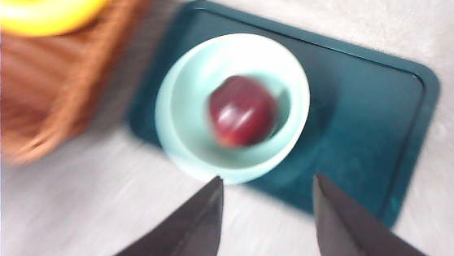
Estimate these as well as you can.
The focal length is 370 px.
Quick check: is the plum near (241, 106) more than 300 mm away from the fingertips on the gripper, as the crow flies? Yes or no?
No.
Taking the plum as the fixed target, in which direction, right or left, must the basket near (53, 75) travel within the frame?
right
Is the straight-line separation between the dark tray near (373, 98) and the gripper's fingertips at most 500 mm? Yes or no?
Yes.
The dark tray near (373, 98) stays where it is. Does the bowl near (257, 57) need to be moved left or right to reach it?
right
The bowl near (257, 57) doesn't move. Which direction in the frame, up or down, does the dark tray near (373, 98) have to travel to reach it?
up
